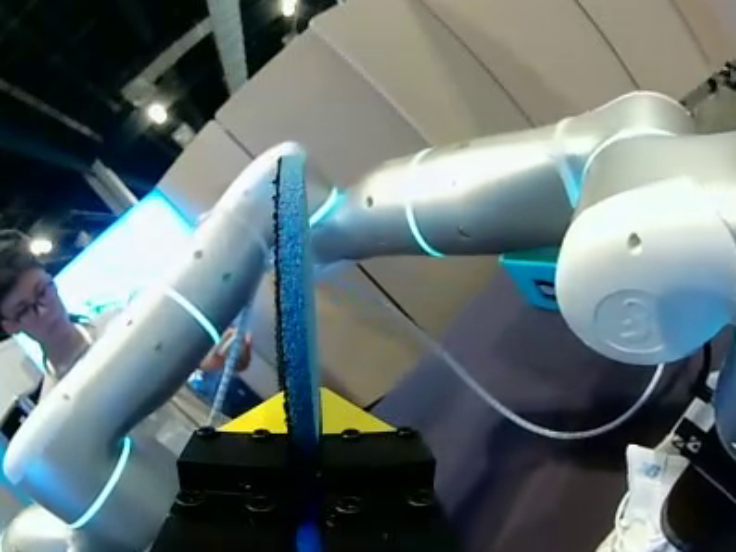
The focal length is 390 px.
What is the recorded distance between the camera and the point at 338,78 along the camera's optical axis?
1.732 m

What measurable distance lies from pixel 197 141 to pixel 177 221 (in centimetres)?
43.6

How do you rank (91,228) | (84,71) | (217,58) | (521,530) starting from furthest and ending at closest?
(91,228), (217,58), (84,71), (521,530)

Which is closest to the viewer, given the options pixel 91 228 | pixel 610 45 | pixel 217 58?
pixel 610 45

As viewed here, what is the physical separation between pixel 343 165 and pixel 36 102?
5.079 meters

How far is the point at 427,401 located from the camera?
2.802ft

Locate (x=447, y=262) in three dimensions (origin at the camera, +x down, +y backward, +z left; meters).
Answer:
(-0.069, -2.031, -0.421)

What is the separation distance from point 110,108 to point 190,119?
1475mm

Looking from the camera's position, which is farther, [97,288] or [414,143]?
[414,143]

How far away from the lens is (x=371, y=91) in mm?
1760

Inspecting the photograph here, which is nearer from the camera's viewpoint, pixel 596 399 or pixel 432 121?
pixel 596 399

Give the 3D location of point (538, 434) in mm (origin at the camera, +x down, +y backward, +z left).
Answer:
(258, -558, -284)

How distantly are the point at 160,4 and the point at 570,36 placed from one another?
5126 mm

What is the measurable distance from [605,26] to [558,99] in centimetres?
61.8

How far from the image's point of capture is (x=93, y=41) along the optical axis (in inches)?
140.90

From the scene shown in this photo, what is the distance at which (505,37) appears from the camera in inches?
76.37

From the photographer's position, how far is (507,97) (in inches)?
83.87

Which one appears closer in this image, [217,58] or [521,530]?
[521,530]

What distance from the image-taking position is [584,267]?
170 millimetres

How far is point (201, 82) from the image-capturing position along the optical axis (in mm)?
5536

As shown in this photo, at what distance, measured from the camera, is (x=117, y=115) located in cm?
508.7

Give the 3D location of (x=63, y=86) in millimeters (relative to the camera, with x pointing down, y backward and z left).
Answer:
(-2682, -3794, 4232)

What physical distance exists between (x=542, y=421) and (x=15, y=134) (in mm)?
6179
